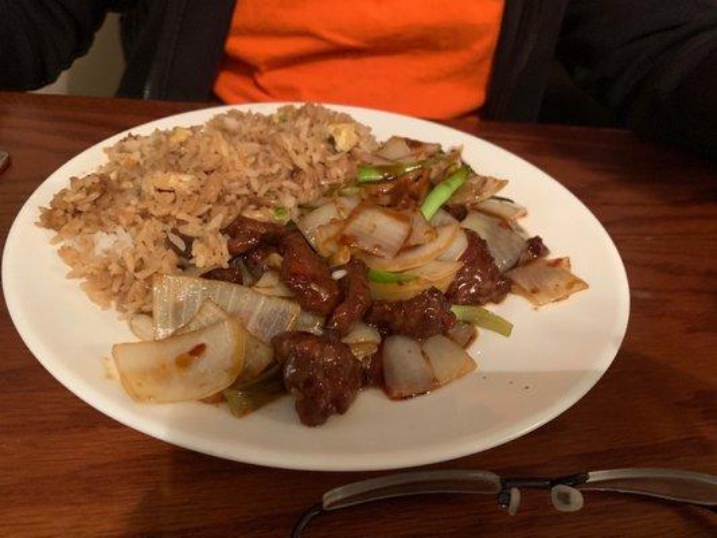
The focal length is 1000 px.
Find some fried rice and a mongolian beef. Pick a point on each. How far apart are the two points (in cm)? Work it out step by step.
Fried rice: at (194, 194), depth ≈ 45.9 cm
Mongolian beef: at (308, 269), depth ≈ 42.5 cm
Gap in the image plane ≈ 6.4 cm
Depth gap = 45.9 − 42.5 = 3.4 cm
Straight-line distance = √(gap in the image plane² + depth gap²) = √(6.4² + 3.4²) = 7.2 cm
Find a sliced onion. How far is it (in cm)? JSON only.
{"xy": [226, 297], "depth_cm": 41.3}
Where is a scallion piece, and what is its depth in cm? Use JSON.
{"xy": [482, 319], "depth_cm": 43.4}
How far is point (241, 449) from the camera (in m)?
0.35
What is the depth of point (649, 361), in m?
0.43
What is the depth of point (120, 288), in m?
0.42
